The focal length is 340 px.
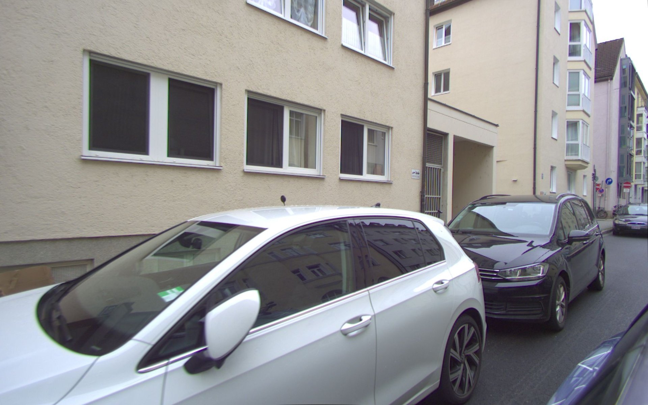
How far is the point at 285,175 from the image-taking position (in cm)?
625

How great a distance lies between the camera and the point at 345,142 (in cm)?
758

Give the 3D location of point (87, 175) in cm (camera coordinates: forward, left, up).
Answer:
(427, 296, 28)

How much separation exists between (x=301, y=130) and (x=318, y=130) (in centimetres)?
42

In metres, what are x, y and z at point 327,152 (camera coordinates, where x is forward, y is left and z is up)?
(6.94, -0.16, 0.93)

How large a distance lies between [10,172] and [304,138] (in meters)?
4.75

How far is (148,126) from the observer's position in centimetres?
480

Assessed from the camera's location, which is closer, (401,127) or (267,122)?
(267,122)

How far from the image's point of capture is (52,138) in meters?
4.03

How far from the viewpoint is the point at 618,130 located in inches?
1165

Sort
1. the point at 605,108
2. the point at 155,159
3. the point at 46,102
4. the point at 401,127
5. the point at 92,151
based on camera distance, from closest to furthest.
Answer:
the point at 46,102
the point at 92,151
the point at 155,159
the point at 401,127
the point at 605,108

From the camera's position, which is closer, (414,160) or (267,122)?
(267,122)

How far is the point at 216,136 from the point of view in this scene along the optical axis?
5427 mm

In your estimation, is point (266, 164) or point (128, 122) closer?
point (128, 122)

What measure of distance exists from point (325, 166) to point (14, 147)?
476 centimetres

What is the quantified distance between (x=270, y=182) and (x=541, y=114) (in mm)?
15914

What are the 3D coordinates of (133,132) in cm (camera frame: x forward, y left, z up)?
(465, 258, 88)

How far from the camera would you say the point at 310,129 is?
7246 mm

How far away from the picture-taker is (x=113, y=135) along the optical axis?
454cm

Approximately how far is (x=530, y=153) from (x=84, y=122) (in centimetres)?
1824

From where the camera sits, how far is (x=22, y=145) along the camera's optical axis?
386 centimetres

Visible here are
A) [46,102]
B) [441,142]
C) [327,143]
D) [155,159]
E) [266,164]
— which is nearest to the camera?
[46,102]

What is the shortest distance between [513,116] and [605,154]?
19165 mm
